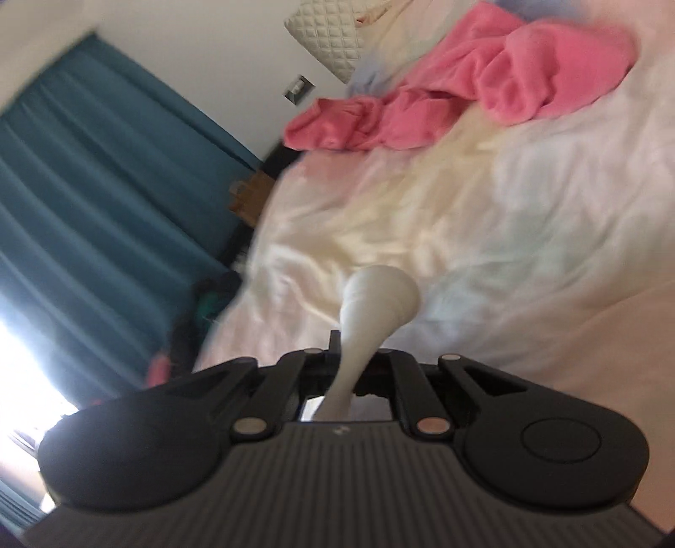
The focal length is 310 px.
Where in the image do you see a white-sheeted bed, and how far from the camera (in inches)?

<527, 235>, 9 inches

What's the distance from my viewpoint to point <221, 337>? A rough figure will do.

about 21 inches

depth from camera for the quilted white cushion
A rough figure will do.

about 35 inches

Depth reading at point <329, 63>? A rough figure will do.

about 39 inches

